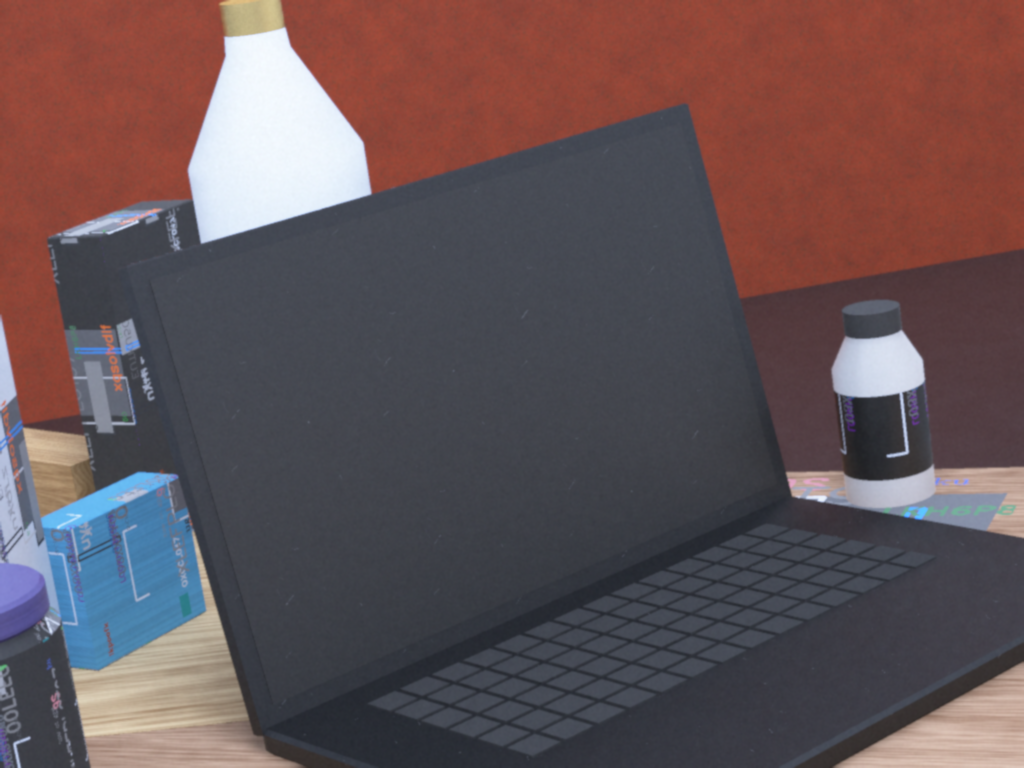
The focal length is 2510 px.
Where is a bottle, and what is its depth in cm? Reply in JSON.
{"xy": [882, 410], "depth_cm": 130.8}
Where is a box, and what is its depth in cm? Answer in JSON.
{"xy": [123, 568], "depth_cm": 126.2}
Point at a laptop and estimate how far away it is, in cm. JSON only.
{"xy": [537, 486], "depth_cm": 122.0}
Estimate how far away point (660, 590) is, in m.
1.210
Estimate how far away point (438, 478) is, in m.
1.184
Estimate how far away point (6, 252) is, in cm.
471.5
